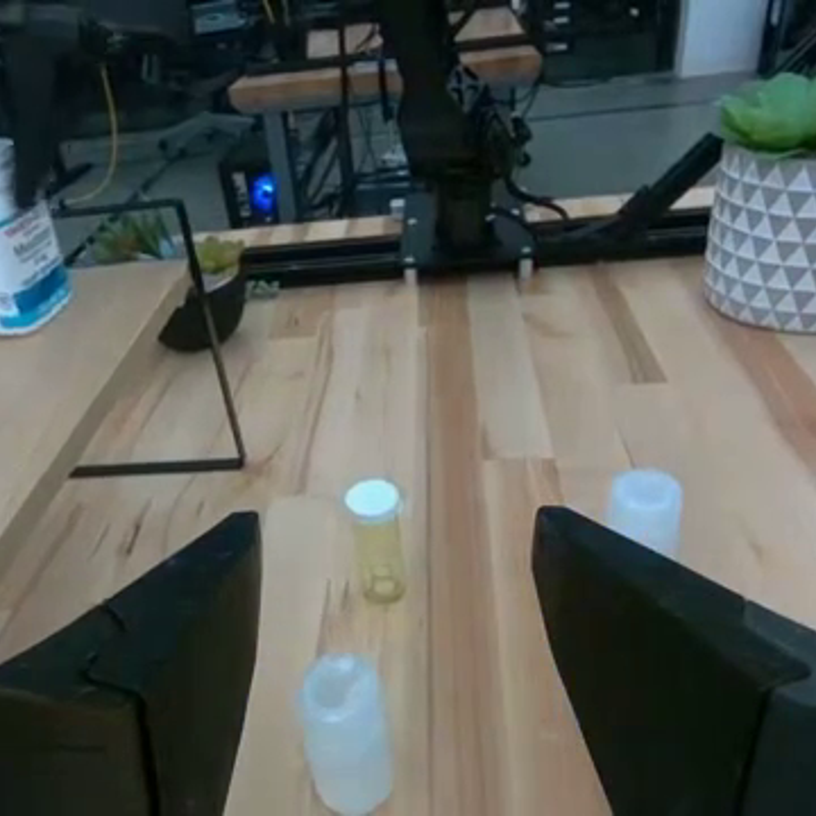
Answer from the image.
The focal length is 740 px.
Input: Would a 9.8cm advance of the TCP along its approach vector fall short of the small yellow bottle at <372, 540>?
a. Yes
b. No
Output: a.
